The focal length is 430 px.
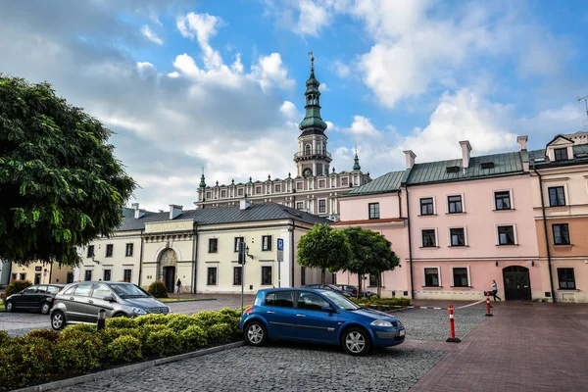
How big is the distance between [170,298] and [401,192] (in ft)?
67.7

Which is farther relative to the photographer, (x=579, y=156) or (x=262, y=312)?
(x=579, y=156)

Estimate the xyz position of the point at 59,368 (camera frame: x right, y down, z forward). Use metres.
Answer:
(-4.18, 3.08, 7.57)

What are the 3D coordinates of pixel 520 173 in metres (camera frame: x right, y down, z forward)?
(17.10, -1.66, 32.03)

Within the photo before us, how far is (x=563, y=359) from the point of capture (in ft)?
32.4

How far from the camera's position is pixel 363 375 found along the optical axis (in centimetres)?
813

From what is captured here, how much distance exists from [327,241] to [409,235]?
47.5 feet

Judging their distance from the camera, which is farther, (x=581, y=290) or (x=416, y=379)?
(x=581, y=290)

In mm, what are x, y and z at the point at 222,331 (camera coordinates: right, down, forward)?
(-1921, 3670, 11492)

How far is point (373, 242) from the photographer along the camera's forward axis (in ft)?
88.4

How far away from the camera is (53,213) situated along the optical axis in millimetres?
7312

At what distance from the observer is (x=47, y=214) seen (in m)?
7.36

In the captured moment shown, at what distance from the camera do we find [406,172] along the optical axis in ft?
126

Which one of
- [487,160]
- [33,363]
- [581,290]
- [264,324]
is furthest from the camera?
[487,160]

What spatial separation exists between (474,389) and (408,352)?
346 cm

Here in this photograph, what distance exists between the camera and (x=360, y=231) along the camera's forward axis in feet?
88.8

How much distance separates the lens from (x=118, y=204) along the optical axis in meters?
9.12

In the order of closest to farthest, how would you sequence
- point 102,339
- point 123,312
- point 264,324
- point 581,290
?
point 102,339
point 264,324
point 123,312
point 581,290

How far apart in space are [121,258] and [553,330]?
4306cm

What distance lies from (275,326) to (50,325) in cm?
966

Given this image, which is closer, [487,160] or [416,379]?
[416,379]

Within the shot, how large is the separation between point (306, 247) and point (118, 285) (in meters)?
11.0

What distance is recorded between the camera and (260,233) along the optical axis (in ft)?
132
